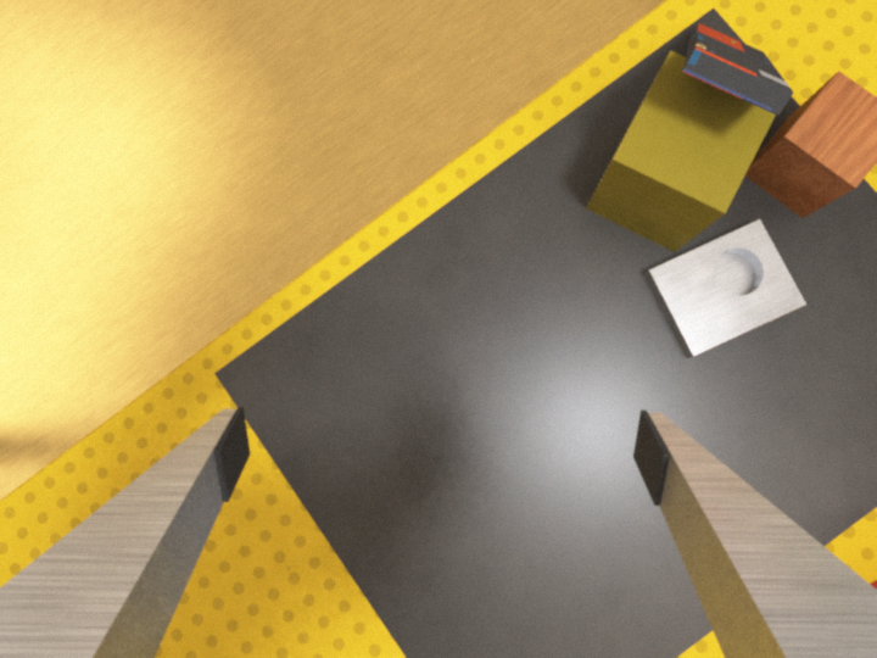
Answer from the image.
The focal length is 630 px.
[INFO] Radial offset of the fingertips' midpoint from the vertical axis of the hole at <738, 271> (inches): 7.6
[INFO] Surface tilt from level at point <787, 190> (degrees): 90
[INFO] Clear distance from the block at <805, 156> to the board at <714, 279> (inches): 0.9
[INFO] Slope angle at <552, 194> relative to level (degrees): 0
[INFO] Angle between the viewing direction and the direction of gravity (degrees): 7
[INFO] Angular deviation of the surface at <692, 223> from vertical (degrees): 0
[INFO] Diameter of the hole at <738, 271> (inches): 1.2
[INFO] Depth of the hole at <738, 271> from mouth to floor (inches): 0.5
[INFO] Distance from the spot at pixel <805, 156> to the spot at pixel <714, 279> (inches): 3.3
